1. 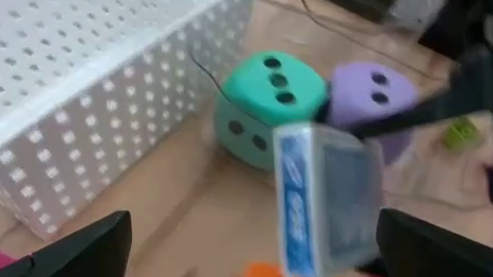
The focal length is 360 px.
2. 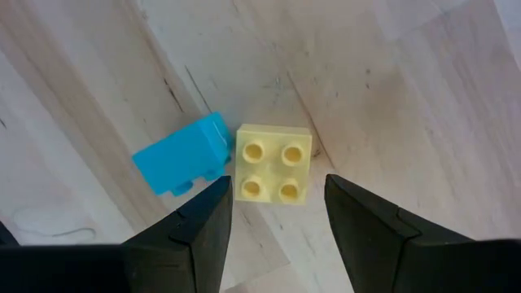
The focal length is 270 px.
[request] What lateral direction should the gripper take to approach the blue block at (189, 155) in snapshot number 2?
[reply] left
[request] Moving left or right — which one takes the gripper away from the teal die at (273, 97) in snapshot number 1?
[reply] left
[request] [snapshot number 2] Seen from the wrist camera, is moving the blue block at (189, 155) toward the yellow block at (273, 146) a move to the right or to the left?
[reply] right
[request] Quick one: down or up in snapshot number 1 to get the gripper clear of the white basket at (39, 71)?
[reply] down
